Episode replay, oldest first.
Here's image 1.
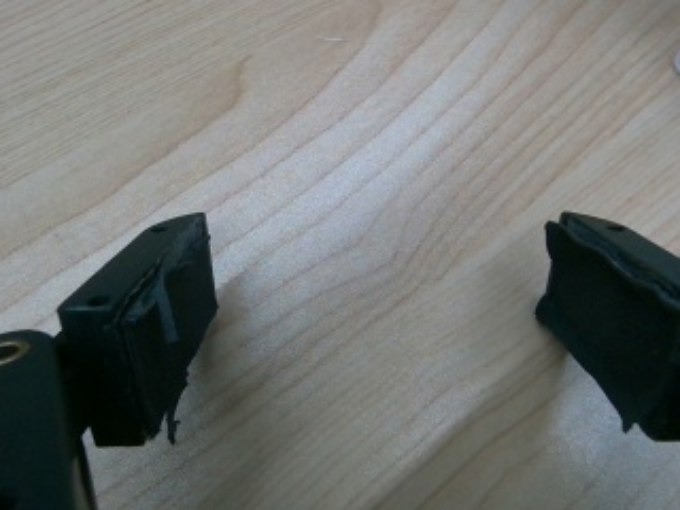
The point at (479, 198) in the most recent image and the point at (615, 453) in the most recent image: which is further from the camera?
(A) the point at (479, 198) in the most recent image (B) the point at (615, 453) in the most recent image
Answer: (A) the point at (479, 198) in the most recent image
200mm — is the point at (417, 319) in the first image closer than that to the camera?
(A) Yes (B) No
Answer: (A) Yes
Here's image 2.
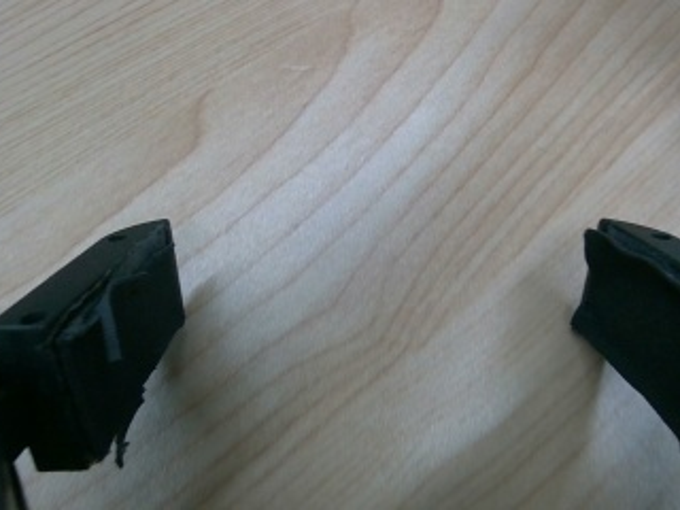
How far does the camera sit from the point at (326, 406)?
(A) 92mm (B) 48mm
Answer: (A) 92mm
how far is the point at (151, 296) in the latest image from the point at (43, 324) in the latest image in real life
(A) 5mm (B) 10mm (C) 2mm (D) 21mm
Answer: (D) 21mm
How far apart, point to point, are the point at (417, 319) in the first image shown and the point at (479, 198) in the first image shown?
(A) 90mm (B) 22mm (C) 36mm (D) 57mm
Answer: (C) 36mm
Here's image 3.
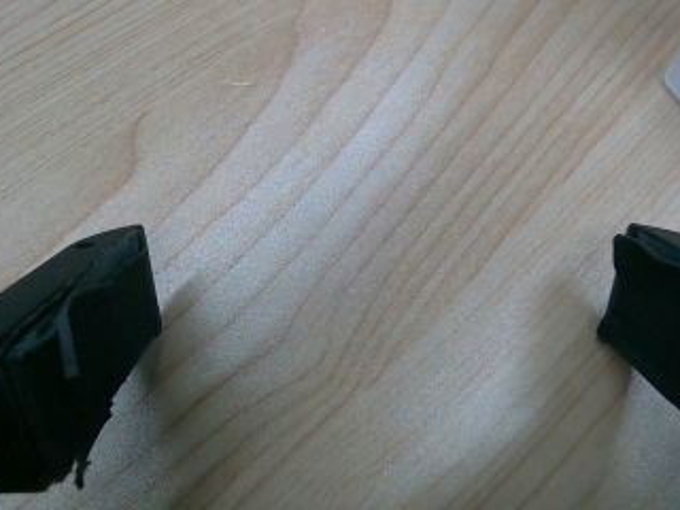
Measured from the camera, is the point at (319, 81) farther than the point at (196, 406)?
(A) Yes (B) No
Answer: (A) Yes
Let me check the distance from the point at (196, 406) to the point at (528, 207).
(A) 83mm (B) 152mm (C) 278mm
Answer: (A) 83mm
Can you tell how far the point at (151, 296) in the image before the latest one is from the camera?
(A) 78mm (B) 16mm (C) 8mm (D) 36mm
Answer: (A) 78mm
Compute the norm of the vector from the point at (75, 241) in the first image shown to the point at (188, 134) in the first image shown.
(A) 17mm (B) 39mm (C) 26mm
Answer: (B) 39mm
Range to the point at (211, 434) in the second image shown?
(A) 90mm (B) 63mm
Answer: (A) 90mm
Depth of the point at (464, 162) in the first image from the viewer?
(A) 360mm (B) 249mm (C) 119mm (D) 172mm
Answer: (C) 119mm
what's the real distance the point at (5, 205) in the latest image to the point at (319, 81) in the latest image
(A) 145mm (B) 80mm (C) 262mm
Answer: (B) 80mm
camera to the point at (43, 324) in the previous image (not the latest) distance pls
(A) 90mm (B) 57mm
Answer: (B) 57mm
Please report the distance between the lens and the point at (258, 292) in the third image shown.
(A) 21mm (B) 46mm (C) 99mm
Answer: (C) 99mm
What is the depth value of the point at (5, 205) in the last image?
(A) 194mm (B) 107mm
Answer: (B) 107mm
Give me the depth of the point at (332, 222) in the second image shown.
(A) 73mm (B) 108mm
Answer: (B) 108mm
